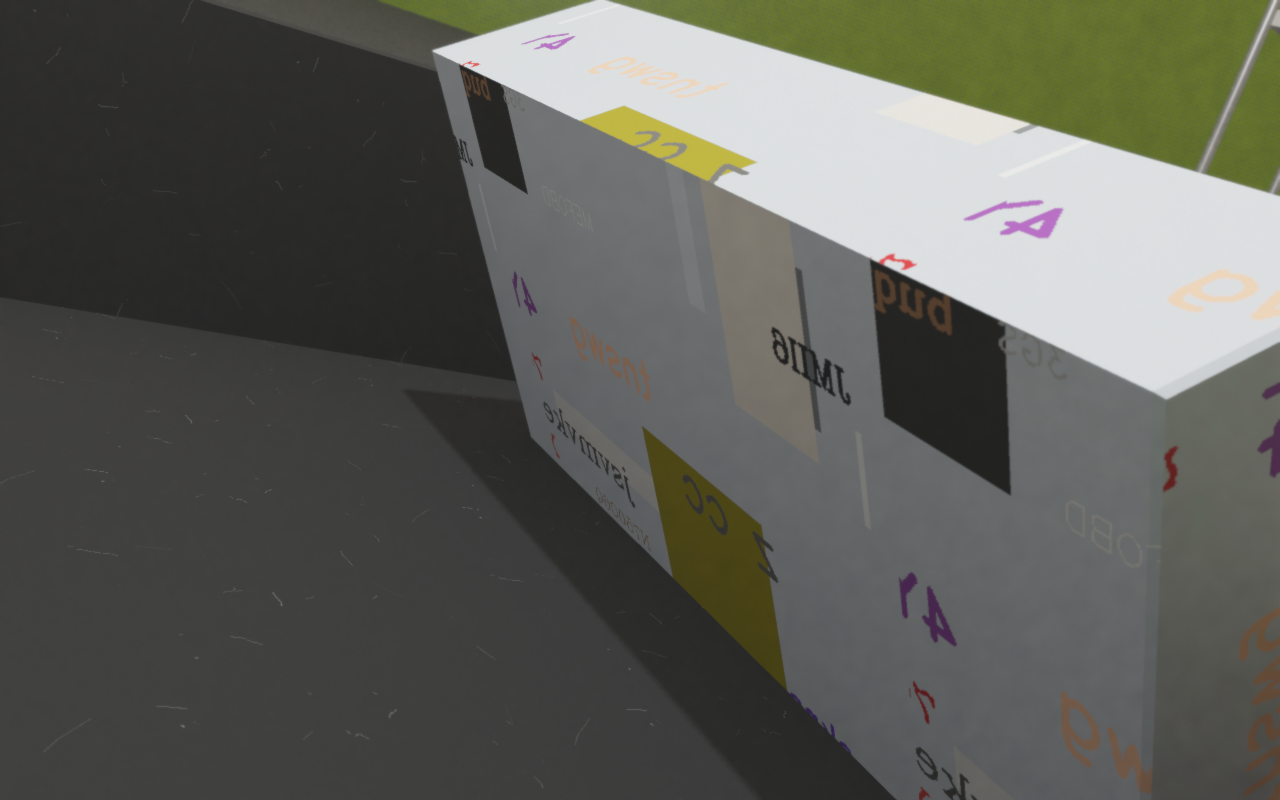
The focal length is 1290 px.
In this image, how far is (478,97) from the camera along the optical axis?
244mm

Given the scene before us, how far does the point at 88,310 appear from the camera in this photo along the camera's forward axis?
28.7 cm

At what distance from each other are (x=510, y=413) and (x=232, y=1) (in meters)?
1.32

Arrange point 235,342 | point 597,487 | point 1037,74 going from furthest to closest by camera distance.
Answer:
point 1037,74, point 235,342, point 597,487

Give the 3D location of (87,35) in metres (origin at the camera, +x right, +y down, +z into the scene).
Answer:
(-0.113, -0.075, 0.266)

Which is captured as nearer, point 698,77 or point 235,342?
point 698,77

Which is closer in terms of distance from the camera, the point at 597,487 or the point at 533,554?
the point at 533,554

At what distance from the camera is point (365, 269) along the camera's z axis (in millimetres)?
314

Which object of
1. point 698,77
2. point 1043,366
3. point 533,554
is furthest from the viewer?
point 533,554

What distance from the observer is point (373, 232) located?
1.021 ft

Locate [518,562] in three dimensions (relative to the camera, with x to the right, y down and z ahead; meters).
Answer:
(-0.022, 0.029, 0.233)

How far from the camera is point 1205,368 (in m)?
0.11

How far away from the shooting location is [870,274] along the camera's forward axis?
0.477 feet

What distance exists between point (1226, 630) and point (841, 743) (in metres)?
0.09

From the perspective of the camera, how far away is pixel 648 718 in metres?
0.19

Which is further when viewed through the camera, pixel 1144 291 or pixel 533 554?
pixel 533 554

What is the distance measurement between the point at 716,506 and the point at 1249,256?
104mm

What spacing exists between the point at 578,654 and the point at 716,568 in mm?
33

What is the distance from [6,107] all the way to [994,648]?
0.729ft

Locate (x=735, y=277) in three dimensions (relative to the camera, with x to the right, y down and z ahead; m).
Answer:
(0.013, -0.017, 0.176)

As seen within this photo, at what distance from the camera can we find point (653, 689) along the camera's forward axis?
20.4 cm

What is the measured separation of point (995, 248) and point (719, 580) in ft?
0.34

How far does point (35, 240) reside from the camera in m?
0.28
